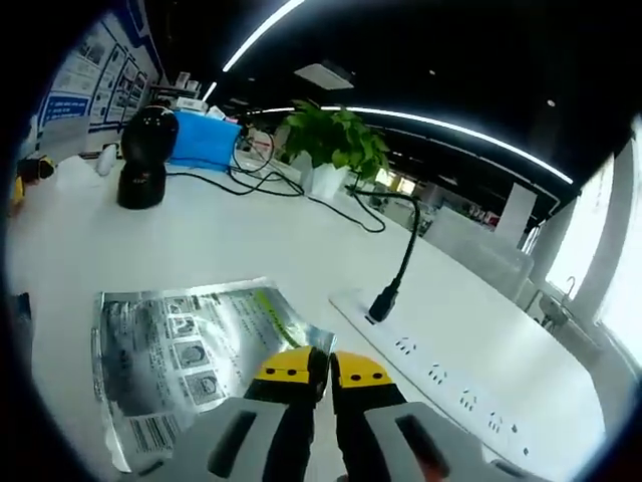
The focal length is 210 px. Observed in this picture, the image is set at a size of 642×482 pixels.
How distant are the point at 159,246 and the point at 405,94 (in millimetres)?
4024

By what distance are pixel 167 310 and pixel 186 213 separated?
18.3 cm

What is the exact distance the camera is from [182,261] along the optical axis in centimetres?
15.6

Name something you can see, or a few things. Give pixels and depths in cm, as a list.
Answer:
- potted plant (331,151): 56.8 cm
- power strip (441,367): 15.7 cm
- silver sheet goods (181,336): 9.4 cm

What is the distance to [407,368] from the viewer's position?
0.481 ft

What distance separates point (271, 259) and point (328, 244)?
122 millimetres

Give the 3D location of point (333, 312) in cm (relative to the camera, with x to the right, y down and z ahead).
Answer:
(0.0, 5.8, 18.3)

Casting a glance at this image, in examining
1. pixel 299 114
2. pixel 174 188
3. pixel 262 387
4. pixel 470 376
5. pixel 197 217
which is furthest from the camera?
pixel 299 114

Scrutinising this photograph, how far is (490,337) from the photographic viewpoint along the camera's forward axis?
0.235 metres

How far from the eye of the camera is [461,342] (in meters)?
0.203

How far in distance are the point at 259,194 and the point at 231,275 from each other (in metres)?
0.321

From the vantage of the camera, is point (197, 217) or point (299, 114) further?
point (299, 114)

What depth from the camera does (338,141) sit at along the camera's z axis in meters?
0.552

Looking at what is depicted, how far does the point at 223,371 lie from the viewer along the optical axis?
0.091 m

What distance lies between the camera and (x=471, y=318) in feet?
0.896

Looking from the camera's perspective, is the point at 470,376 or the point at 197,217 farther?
the point at 197,217

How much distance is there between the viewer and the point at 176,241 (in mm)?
175

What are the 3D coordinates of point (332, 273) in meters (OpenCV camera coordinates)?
(-0.001, 0.031, 0.250)
